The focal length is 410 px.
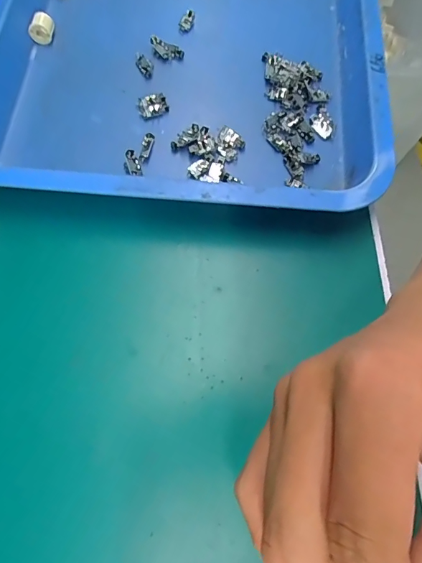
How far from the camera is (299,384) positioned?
5.54 inches

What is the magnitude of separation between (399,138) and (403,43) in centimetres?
27.6

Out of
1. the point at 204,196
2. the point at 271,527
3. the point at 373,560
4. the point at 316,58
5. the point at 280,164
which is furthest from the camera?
the point at 316,58

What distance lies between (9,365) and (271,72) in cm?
33.0

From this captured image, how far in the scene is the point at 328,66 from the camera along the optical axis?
397 mm

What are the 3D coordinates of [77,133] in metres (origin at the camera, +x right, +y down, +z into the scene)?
(-0.116, -0.128, 0.358)

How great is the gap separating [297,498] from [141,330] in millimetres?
234

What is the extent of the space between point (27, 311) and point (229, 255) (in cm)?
16.4

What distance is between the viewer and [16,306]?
31.6 cm

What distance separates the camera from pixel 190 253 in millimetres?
343

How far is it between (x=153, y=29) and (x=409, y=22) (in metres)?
1.19

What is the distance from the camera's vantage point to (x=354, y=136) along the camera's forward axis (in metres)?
0.35

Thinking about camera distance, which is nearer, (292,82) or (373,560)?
(373,560)

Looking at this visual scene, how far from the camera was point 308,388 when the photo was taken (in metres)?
0.14

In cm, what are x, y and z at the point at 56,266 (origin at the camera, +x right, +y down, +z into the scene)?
(-12.3, -1.2, 32.8)

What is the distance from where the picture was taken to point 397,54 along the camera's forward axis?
43.66 inches

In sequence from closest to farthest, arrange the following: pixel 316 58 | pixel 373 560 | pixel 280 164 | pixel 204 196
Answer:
pixel 373 560
pixel 204 196
pixel 280 164
pixel 316 58

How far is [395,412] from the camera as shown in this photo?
0.11 m

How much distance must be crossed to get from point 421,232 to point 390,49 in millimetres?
630

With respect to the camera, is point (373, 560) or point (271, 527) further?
point (271, 527)

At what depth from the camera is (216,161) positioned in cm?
34.4

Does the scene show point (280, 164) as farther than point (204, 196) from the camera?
Yes

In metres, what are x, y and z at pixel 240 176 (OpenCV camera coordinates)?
(0.025, -0.087, 0.342)
